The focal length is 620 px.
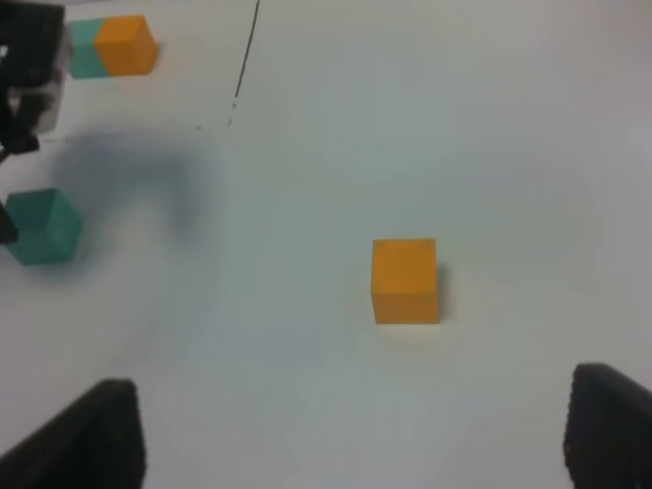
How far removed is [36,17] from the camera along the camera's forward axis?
1.223ft

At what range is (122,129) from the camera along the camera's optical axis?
559 millimetres

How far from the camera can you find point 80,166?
0.534m

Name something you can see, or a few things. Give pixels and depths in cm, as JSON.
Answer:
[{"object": "template bar", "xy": [110, 46], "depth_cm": 58.3}]

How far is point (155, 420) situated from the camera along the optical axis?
380mm

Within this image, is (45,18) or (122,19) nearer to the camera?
(45,18)

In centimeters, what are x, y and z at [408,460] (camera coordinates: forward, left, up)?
(34.7, -4.4, -12.0)

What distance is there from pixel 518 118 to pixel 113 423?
0.457m

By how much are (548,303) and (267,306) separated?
7.21 inches

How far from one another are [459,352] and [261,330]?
12.9 cm

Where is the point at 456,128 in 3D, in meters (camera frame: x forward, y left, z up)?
(0.507, -0.105, 0.095)

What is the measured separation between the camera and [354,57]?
584mm

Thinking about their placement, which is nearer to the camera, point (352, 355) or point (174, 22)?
point (352, 355)

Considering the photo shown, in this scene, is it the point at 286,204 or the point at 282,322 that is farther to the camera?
the point at 286,204

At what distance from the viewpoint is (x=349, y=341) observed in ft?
1.302

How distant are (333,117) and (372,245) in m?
0.147

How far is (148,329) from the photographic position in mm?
421

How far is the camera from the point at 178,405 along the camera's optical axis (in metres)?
0.384
